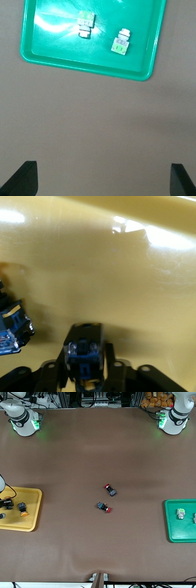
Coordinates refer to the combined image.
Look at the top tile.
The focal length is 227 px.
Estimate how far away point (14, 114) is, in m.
0.61
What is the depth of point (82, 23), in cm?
54.8
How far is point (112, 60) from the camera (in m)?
0.59
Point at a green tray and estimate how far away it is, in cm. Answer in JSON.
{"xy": [46, 53], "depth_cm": 58.8}
